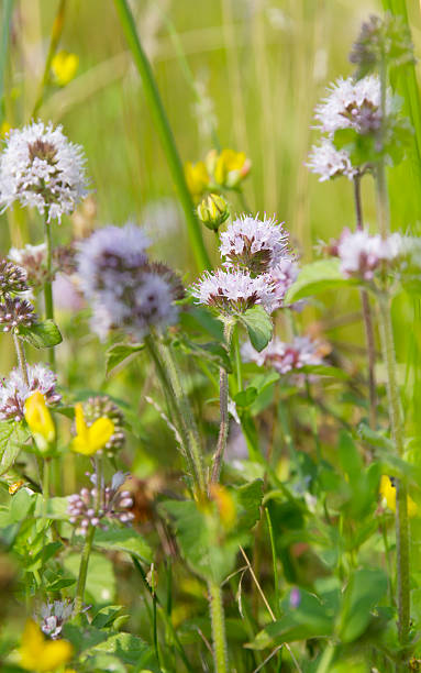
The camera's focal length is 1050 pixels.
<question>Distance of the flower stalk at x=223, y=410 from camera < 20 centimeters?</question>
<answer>no</answer>
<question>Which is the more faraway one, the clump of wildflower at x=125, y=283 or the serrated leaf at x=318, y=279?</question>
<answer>the serrated leaf</answer>
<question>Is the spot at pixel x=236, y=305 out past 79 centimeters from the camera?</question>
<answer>no</answer>
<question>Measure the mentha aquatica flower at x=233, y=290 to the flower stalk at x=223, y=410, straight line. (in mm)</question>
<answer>~42 millimeters</answer>
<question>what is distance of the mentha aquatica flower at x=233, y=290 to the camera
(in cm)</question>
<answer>~36.7 centimeters</answer>
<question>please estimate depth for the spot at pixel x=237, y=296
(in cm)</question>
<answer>~36.5 centimeters</answer>
